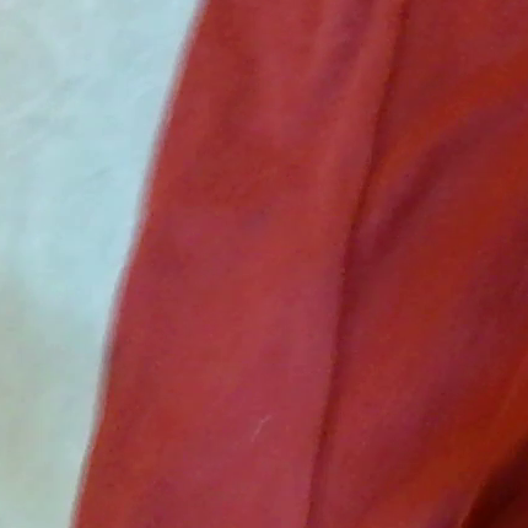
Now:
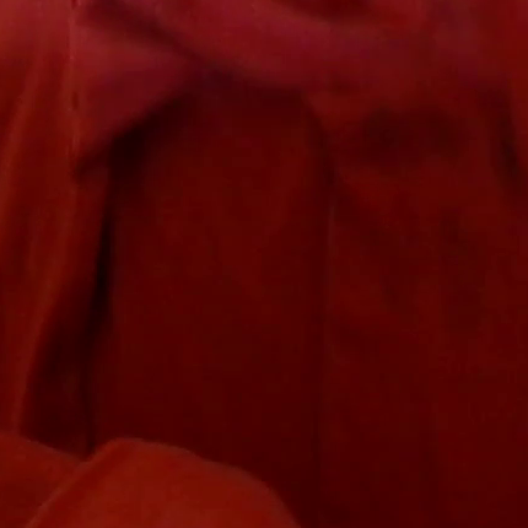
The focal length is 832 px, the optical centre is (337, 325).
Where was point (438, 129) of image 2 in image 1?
out of view
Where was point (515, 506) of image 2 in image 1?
out of view
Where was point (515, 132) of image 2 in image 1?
out of view
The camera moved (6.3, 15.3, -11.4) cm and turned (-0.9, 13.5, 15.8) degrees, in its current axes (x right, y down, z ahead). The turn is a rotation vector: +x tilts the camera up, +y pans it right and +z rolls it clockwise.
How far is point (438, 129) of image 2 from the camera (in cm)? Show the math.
Match in image 1: out of view, so can't triangulate
Estimated depth ≈ 22.6 cm
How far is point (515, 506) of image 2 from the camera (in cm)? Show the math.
Match in image 1: out of view, so can't triangulate
Estimated depth ≈ 22.5 cm
